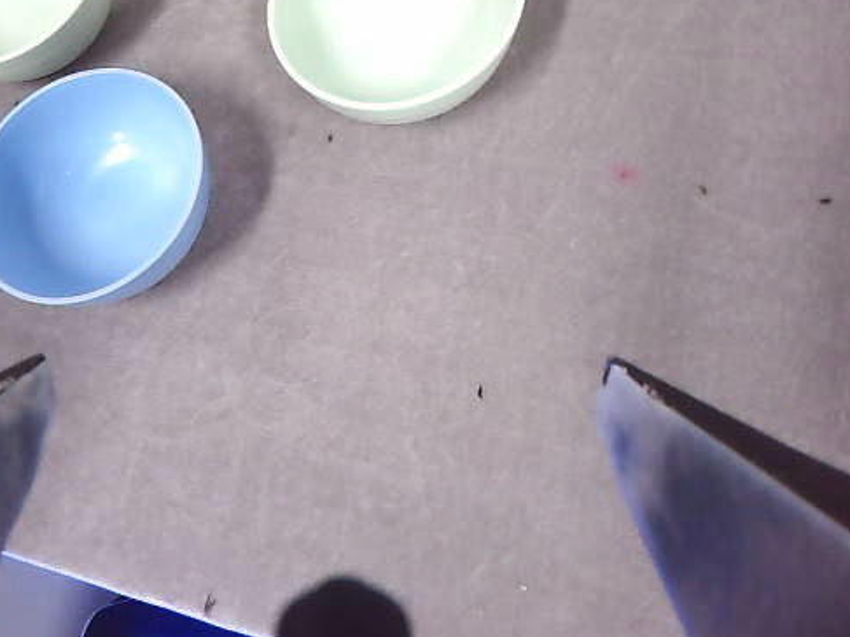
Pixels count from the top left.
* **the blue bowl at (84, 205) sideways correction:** left: 5.7 inches
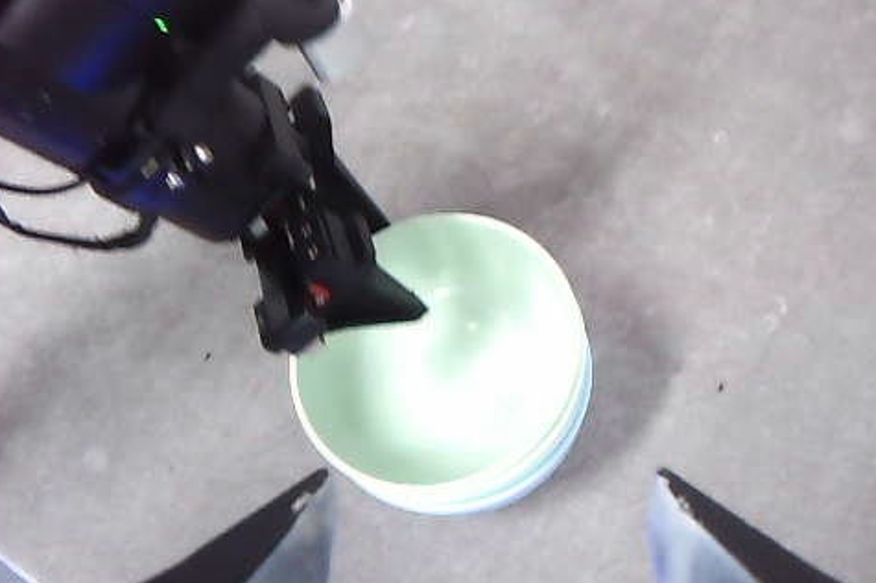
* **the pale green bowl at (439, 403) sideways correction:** left: 1.1 inches
